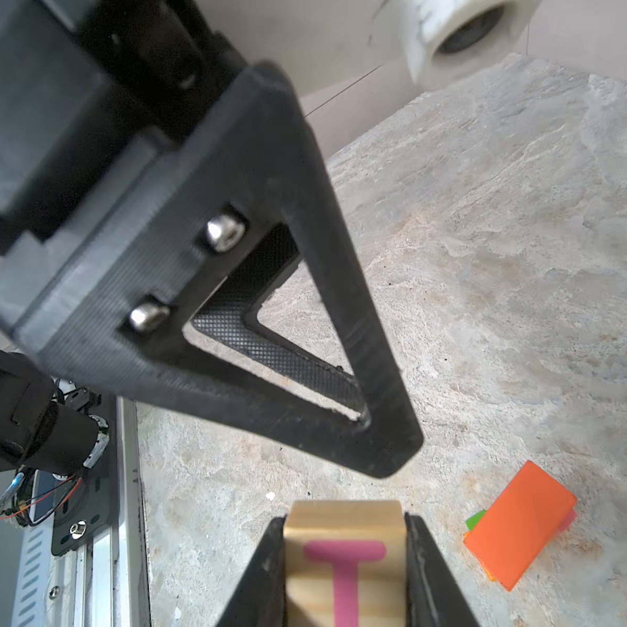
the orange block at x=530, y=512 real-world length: 6.0cm
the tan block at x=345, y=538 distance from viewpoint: 8.2cm
